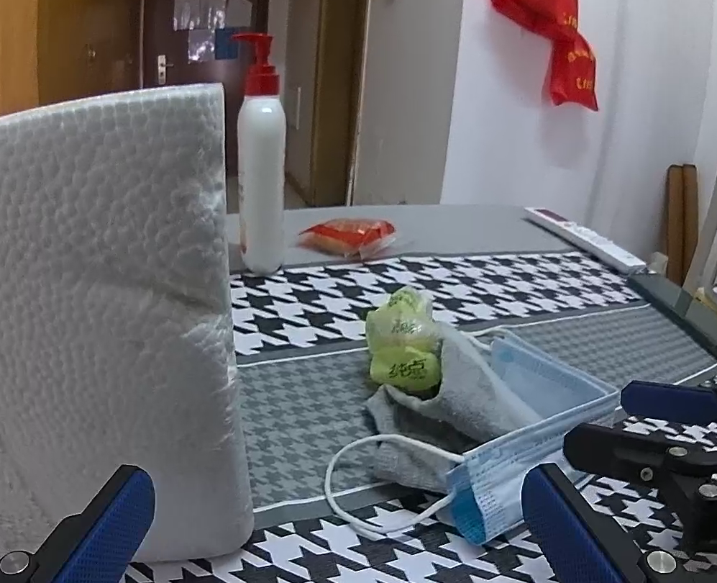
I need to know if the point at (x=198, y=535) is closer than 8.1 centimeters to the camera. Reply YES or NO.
NO
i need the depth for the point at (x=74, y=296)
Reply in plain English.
The range from the camera to the point at (x=74, y=296) is 8.4 centimeters.
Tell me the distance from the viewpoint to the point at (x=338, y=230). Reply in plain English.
The point at (x=338, y=230) lies at roughly 41.6 centimeters from the camera.
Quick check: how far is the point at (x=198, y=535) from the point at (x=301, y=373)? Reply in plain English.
The distance from the point at (x=198, y=535) to the point at (x=301, y=373) is 13.2 centimeters.
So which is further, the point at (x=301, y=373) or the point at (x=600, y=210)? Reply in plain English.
Ranking the point at (x=301, y=373) and the point at (x=600, y=210) by depth, the farther comes out as the point at (x=600, y=210).
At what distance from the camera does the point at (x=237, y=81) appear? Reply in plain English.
In camera coordinates, the point at (x=237, y=81) has a depth of 337.6 centimeters.
